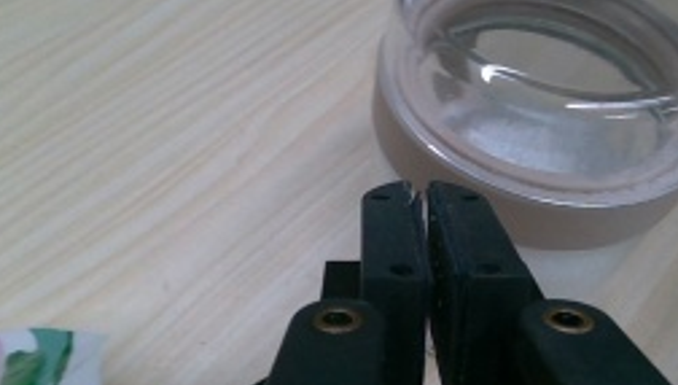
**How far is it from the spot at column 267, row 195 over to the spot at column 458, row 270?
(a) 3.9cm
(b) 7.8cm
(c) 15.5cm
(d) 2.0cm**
(c)

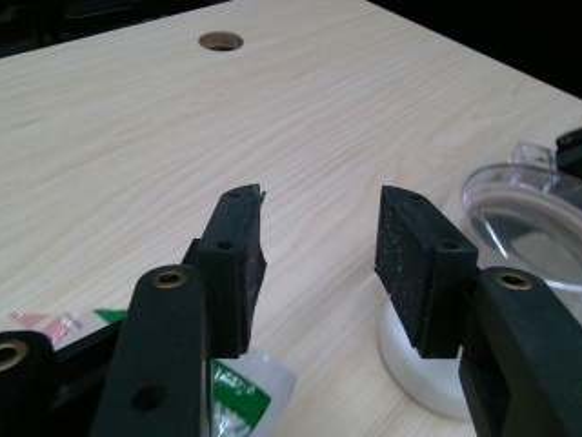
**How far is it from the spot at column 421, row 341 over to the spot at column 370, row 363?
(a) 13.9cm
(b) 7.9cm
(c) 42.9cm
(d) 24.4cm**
(a)

